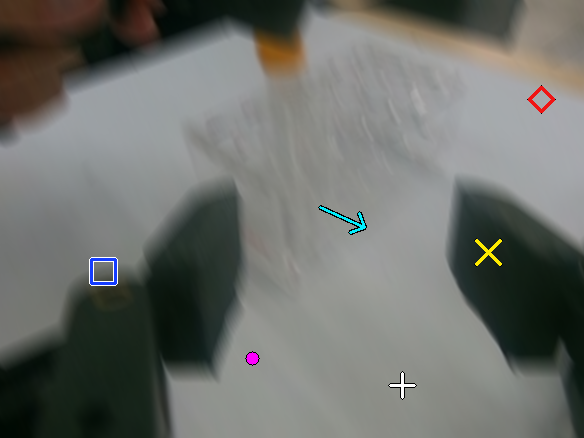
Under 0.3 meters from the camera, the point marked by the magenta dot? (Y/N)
Y.
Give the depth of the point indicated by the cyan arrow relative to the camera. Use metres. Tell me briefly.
Roughly 0.255 meters.
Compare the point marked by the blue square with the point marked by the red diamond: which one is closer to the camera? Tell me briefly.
The point marked by the blue square.
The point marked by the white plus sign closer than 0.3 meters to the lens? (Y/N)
Y.
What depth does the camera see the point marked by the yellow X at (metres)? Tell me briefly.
Roughly 0.086 meters.
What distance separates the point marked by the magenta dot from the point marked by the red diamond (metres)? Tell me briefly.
Just about 0.341 meters.
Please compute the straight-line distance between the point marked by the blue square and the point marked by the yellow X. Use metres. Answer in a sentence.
My estimate is 0.225 meters.
